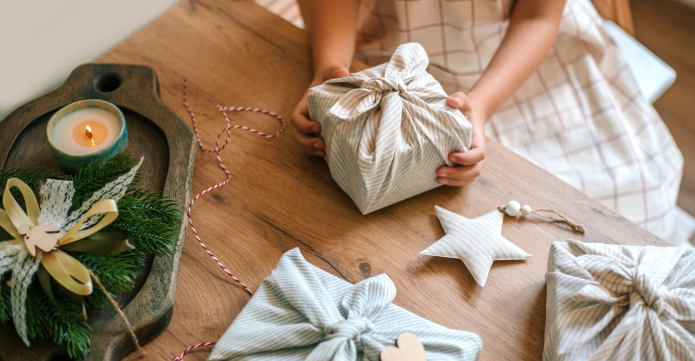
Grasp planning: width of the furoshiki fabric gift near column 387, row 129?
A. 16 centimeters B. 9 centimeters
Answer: A
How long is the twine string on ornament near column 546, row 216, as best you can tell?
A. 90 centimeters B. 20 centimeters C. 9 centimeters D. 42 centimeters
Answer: C
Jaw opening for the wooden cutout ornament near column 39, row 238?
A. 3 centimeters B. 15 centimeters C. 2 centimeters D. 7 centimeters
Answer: A
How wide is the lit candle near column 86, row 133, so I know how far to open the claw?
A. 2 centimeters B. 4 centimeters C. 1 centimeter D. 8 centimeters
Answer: D
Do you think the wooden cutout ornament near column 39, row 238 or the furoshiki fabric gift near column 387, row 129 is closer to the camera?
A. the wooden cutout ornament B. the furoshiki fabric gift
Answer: A
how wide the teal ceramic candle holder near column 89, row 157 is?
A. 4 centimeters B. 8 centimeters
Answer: B
